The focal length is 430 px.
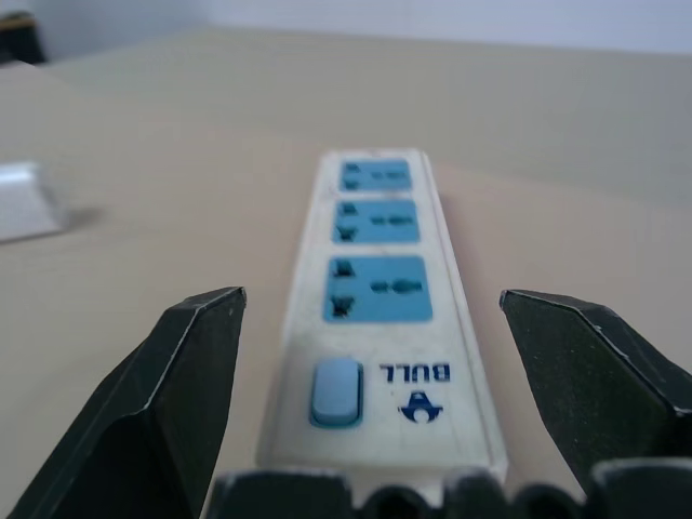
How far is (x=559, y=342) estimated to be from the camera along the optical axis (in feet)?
0.26

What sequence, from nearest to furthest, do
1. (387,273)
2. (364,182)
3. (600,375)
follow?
(600,375), (387,273), (364,182)

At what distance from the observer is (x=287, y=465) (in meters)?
0.10

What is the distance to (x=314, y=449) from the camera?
0.10 meters

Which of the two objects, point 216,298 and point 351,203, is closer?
point 216,298

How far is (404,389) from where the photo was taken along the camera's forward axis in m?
0.11

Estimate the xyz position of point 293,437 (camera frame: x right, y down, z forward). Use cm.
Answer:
(-1.2, 4.3, 10.4)

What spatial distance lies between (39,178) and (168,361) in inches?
8.94

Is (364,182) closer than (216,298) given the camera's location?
No

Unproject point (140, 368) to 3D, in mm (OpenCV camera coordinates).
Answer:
(-30, 16, 63)

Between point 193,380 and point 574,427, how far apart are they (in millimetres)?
67

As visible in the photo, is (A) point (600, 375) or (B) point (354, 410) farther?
(B) point (354, 410)

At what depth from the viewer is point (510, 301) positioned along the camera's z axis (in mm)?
105

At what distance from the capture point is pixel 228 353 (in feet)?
0.30

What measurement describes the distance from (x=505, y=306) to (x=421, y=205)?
0.09 metres

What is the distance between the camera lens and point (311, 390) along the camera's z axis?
0.11 metres

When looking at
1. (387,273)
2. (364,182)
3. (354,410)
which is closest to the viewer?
(354,410)

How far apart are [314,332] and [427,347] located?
34 millimetres

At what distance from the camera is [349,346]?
0.414 feet

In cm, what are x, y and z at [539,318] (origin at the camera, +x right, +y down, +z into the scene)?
(4.1, 1.2, 8.9)

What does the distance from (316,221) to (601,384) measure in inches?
5.23

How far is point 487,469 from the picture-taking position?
0.09m
